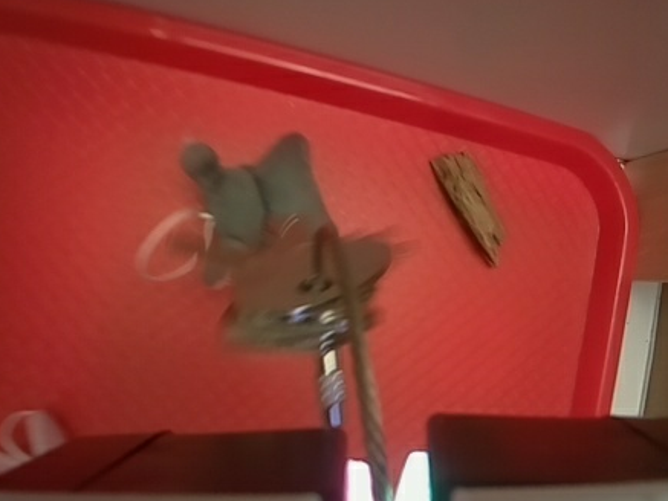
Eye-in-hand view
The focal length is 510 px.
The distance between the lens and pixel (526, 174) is 28.8 cm.
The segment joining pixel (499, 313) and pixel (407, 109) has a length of 12.6 cm.
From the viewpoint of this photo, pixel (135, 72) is 25.4 cm away.
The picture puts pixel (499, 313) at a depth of 28.5 cm.
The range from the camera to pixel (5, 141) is 24.3 cm.
